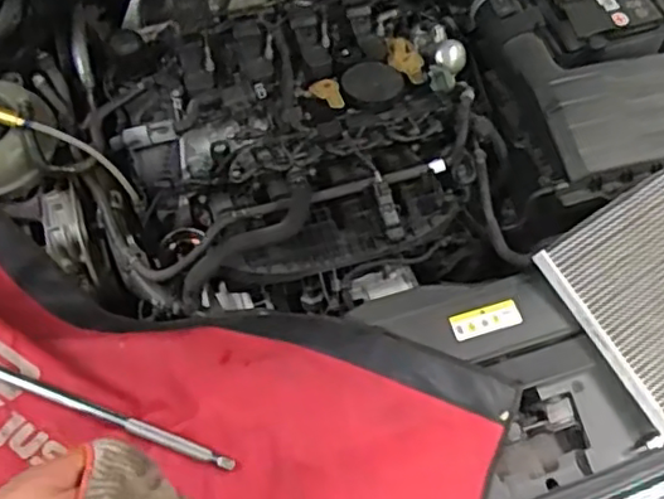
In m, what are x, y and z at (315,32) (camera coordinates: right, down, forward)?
(-0.023, -0.308, 1.028)

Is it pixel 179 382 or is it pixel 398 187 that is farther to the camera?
pixel 398 187

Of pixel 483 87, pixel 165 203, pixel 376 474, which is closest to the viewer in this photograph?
pixel 376 474

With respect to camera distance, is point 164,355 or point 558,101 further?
point 558,101

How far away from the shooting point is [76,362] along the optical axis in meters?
0.82

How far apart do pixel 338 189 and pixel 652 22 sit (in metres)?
0.55

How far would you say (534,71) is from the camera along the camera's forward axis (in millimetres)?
993

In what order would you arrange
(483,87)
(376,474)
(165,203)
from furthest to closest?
1. (483,87)
2. (165,203)
3. (376,474)

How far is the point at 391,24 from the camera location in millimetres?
1109

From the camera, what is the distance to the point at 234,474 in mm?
781

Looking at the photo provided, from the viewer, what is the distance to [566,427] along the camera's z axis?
88.3 centimetres

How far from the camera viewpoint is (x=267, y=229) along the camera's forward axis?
0.90 meters

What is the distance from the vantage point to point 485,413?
837 millimetres

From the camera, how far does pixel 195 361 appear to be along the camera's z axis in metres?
0.82

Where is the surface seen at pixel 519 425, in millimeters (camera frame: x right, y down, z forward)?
(219, 204, 872)

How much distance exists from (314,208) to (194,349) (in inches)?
9.24

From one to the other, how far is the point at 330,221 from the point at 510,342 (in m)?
0.27

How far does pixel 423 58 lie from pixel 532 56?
5.95 inches

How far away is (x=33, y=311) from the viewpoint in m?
0.86

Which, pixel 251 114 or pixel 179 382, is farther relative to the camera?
pixel 251 114

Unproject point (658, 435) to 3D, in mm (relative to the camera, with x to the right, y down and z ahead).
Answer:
(382, 216, 872)

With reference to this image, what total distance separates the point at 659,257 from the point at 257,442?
0.53 m

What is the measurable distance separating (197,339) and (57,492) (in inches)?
12.53
